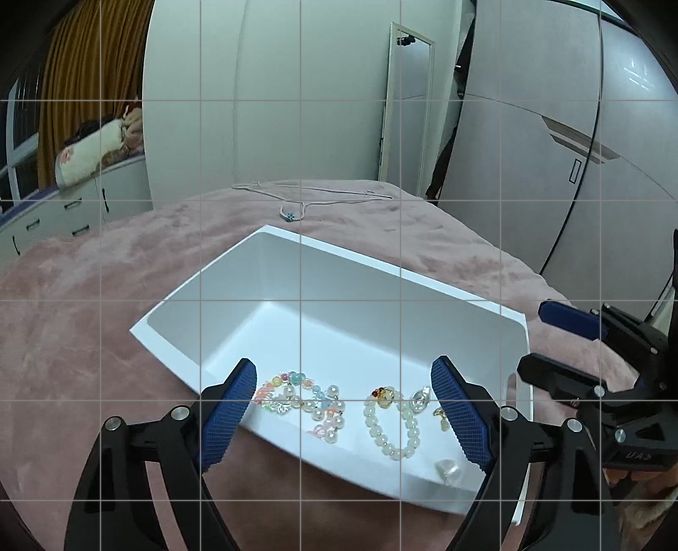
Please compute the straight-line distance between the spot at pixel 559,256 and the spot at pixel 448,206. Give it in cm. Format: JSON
{"result_cm": 85.5}
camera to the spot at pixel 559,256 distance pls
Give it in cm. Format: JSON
{"result_cm": 107.3}
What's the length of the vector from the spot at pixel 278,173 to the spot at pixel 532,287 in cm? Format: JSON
{"result_cm": 114.0}
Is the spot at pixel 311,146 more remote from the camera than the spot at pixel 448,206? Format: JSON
{"result": false}
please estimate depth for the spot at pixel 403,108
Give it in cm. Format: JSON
{"result_cm": 121.9}
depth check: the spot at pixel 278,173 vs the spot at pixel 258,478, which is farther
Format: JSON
{"result": "spot at pixel 278,173"}
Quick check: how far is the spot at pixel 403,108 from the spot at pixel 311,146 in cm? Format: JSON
{"result_cm": 63.8}
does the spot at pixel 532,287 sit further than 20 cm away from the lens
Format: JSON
{"result": true}
